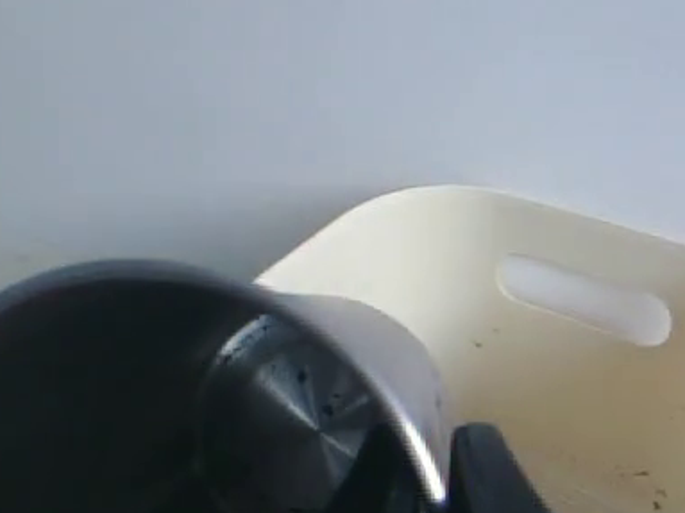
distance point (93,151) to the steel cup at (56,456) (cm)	38.1
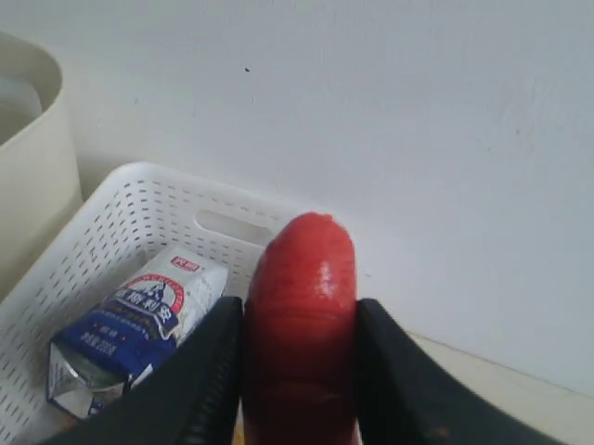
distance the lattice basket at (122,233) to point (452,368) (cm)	23.0
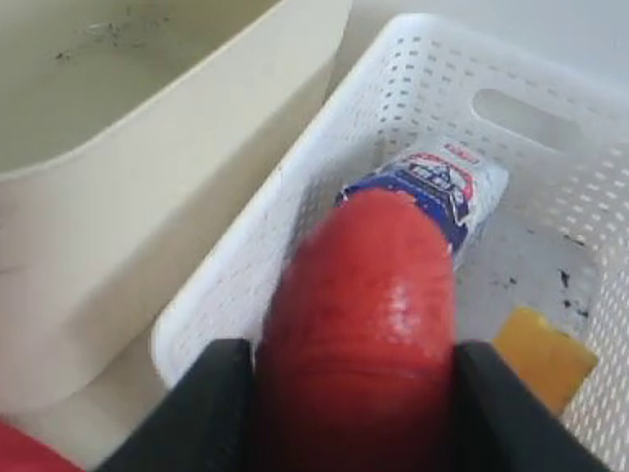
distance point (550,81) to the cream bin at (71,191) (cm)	22.2
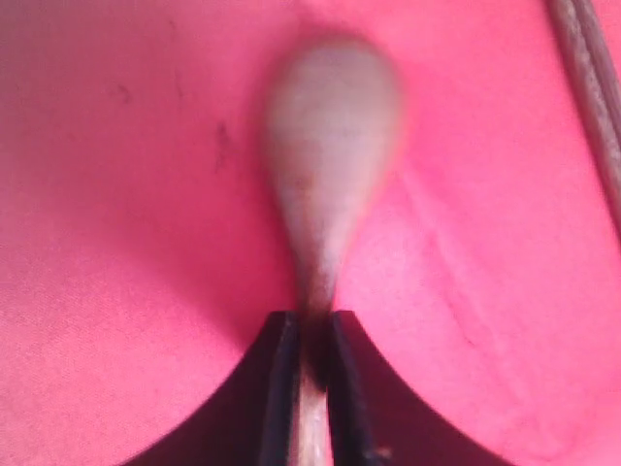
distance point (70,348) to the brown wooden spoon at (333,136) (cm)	8.3
